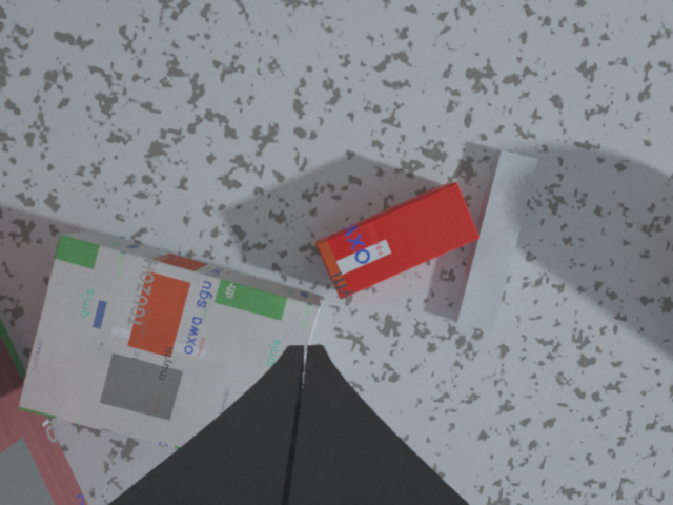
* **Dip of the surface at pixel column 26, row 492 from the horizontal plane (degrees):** 90
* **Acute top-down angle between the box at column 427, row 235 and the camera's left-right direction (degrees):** 24
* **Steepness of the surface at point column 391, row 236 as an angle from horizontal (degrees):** 0
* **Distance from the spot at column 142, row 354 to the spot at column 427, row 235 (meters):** 0.14
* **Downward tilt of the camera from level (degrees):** 84
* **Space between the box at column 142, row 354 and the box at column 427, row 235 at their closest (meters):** 0.01
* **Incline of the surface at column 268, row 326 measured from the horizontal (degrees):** 0
